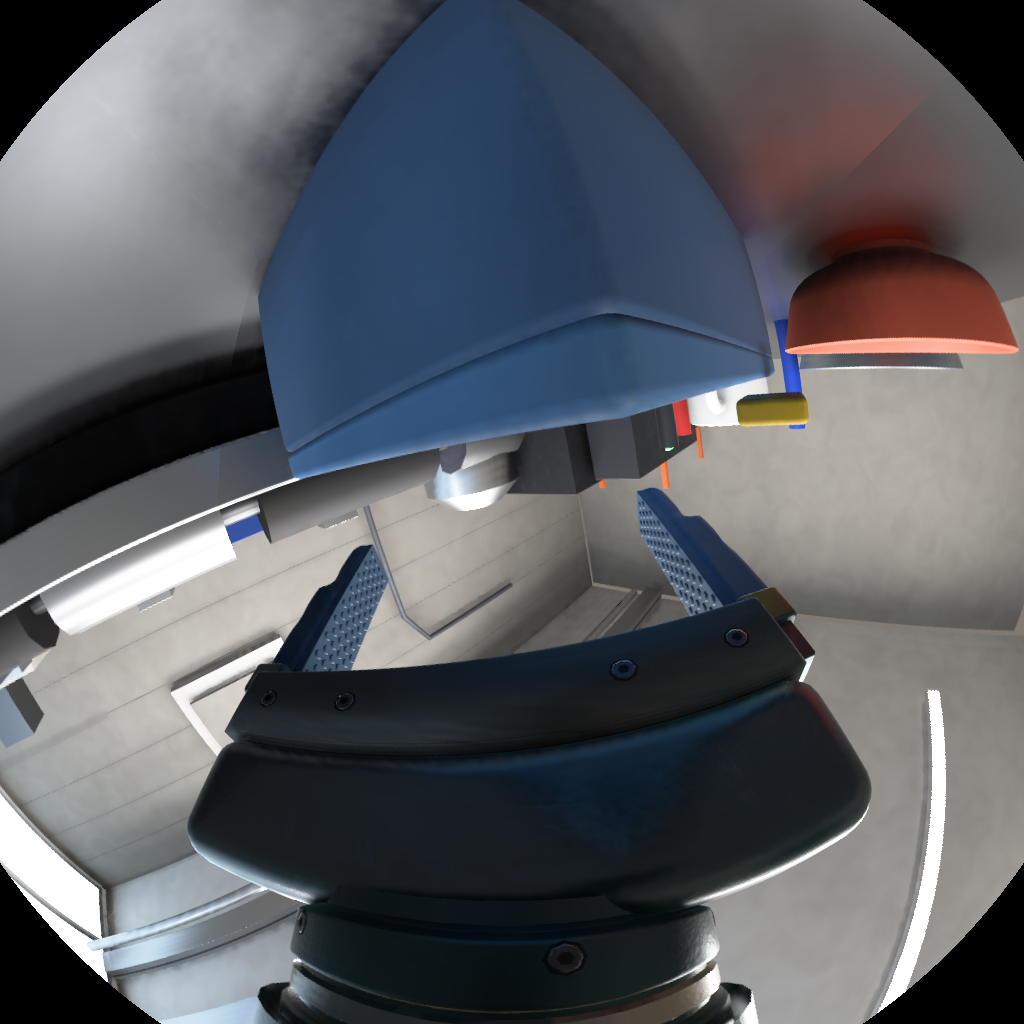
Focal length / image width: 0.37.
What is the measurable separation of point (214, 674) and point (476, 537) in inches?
124.02

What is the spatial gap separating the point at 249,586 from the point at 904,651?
6819 mm

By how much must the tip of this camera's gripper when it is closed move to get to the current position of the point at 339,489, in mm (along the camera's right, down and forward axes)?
(-292, -50, 441)

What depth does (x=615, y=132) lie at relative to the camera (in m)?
0.023

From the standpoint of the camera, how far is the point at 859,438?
2.763 meters

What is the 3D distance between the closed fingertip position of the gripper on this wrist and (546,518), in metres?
5.096

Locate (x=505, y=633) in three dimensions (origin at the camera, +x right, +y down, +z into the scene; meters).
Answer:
(-0.086, 1.598, 4.748)

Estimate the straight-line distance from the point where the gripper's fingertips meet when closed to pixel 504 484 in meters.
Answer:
0.762

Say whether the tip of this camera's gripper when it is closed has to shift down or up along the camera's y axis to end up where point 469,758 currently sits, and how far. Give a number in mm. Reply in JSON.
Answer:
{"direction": "down", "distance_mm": 25}

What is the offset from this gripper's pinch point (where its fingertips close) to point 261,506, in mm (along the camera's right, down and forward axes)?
(-397, -20, 353)

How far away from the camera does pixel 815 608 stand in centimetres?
363.8

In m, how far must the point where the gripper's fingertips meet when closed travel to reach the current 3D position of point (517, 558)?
4.731

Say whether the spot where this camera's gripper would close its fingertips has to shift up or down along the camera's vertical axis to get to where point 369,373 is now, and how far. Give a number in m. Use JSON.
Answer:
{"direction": "up", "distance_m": 0.029}

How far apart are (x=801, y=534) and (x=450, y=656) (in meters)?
4.496

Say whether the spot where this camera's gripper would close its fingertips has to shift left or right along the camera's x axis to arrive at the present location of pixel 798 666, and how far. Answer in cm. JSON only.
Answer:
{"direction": "right", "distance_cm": 4.8}

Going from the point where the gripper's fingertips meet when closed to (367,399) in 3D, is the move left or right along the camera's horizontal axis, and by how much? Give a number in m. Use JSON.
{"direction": "left", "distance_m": 0.016}

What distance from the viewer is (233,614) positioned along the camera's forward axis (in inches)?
96.91

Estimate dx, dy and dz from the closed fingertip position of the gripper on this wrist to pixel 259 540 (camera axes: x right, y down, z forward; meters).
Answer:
(-2.120, 0.228, 2.494)

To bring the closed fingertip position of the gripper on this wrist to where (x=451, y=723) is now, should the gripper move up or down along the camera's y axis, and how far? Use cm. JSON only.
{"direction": "down", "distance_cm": 2.2}

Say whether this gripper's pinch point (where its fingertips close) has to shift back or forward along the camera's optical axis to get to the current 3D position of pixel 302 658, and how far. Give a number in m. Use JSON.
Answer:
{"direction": "back", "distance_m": 0.061}
